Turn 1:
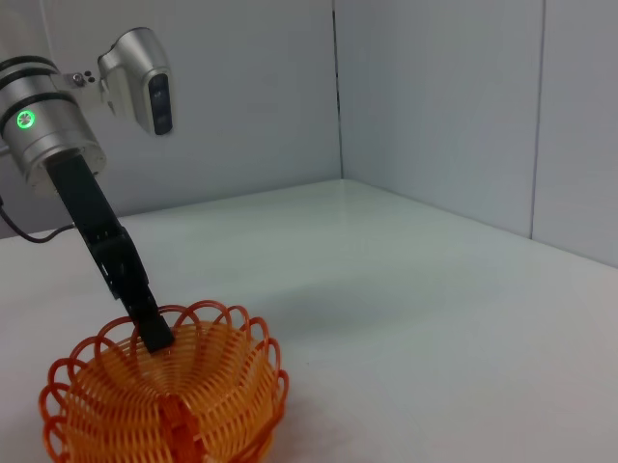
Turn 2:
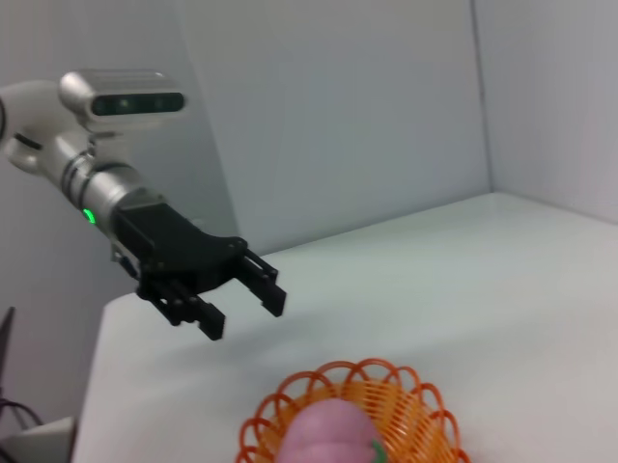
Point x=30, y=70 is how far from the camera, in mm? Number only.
1005
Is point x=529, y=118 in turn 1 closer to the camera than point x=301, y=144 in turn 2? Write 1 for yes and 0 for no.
1
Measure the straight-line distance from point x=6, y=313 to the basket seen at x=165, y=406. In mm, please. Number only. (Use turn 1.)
252
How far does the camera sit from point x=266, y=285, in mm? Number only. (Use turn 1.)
534
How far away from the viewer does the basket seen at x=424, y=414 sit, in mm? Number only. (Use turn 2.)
345
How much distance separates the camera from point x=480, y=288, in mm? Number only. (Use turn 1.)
498
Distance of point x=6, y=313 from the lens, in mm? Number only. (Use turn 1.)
515
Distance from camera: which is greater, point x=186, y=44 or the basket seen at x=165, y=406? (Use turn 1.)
point x=186, y=44
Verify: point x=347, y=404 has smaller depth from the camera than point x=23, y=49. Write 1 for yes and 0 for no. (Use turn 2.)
1
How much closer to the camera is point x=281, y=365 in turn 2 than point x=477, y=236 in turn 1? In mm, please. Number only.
105
